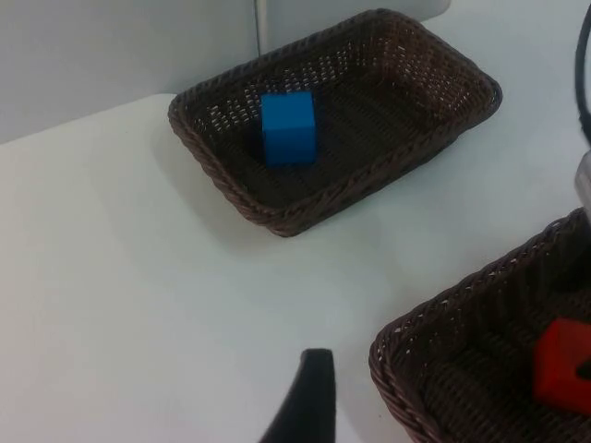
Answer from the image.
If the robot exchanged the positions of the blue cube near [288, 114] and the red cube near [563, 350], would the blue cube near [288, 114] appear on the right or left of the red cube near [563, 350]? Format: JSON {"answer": "right"}
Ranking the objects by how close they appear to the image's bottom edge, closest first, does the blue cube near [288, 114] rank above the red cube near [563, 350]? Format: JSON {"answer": "no"}
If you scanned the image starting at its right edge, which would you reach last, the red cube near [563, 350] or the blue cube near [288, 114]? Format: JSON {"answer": "the blue cube"}
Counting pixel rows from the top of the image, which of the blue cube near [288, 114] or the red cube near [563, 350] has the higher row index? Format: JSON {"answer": "the red cube"}
